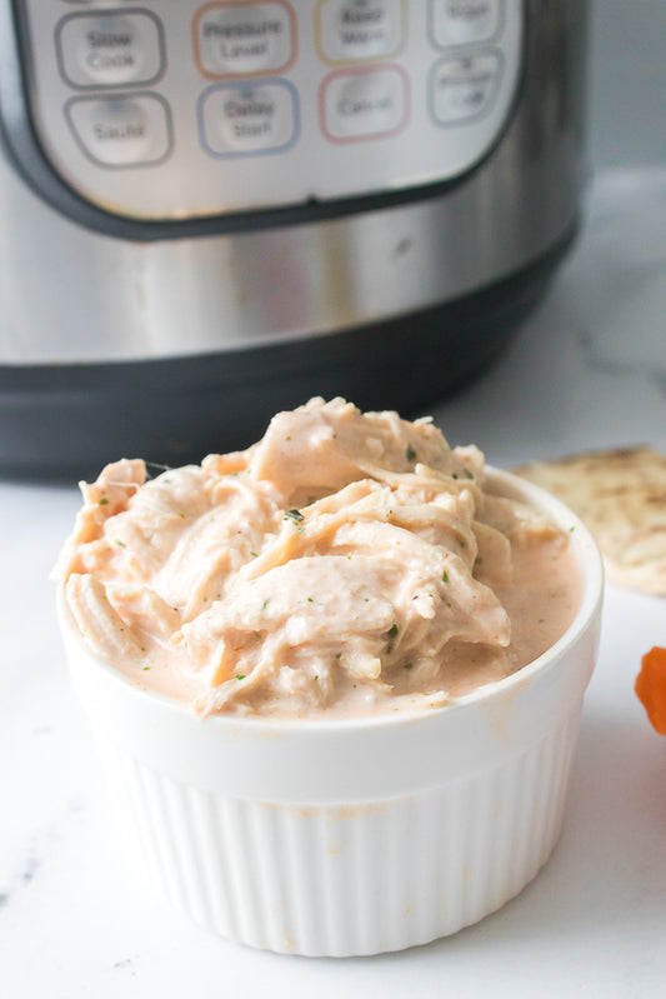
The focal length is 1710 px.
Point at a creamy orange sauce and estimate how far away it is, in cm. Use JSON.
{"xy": [315, 572], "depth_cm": 28.7}
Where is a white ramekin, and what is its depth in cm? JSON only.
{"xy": [351, 794], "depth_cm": 27.9}
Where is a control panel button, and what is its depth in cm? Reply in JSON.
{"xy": [110, 49], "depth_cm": 36.8}
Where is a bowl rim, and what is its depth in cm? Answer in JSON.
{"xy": [401, 717], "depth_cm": 27.3}
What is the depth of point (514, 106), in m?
0.427
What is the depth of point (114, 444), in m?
0.423
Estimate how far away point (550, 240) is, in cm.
46.7
